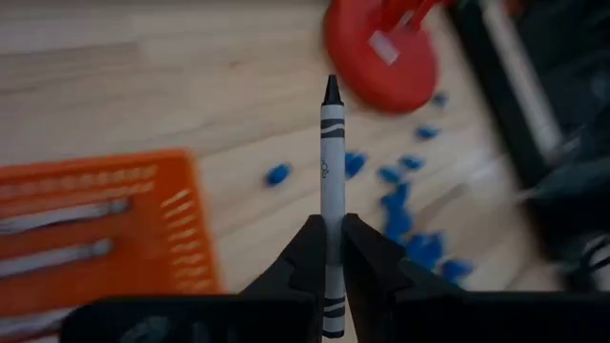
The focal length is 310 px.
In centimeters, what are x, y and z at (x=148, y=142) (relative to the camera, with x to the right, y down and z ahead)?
(-10.5, -2.1, 20.2)

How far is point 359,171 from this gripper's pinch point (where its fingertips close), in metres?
0.19

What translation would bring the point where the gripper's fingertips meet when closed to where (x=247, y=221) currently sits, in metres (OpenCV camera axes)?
(-0.054, 0.015, 0.116)

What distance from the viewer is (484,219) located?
0.38 metres

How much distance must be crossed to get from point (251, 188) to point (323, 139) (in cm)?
14.0

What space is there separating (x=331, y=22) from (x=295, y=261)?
28.4cm

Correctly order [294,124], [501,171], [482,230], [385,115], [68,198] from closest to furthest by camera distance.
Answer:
[68,198], [294,124], [385,115], [482,230], [501,171]

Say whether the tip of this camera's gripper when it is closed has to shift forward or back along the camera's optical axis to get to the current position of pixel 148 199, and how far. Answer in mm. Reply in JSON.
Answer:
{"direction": "forward", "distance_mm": 80}

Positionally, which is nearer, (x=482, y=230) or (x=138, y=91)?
(x=138, y=91)

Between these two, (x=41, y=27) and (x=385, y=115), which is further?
(x=385, y=115)

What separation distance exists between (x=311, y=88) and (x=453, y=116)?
0.21 meters

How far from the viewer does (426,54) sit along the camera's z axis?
1.125 ft

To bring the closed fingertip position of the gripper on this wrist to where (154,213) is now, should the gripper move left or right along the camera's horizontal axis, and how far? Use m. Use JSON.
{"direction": "left", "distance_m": 0.105}

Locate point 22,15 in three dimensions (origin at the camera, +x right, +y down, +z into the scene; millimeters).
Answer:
(-169, -94, 182)

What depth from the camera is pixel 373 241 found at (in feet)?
0.26

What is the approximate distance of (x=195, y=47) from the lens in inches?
9.20

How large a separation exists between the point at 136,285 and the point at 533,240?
0.48 metres

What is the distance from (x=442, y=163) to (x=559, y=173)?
21.9 centimetres

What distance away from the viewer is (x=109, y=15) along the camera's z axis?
207mm

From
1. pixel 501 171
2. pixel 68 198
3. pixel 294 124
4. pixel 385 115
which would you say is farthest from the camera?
pixel 501 171

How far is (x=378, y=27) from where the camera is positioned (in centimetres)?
30.7

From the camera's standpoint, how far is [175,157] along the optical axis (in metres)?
0.15

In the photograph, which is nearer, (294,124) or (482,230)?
(294,124)

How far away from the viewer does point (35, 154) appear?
0.17 meters

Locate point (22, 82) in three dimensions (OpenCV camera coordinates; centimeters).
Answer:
(-16.3, -5.3, 17.5)

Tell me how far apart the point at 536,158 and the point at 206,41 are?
1.564ft

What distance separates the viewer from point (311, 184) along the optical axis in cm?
26.0
